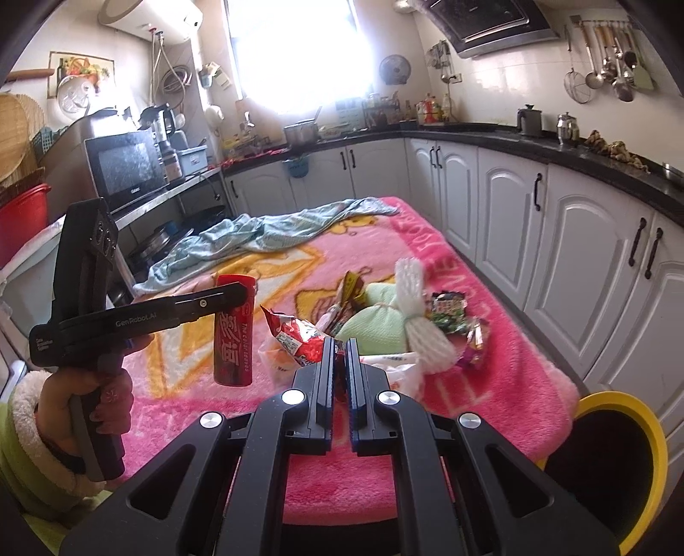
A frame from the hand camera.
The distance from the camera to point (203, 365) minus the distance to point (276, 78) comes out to -1.3 m.
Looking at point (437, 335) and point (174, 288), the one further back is point (174, 288).
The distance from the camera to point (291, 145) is 1.6 m.
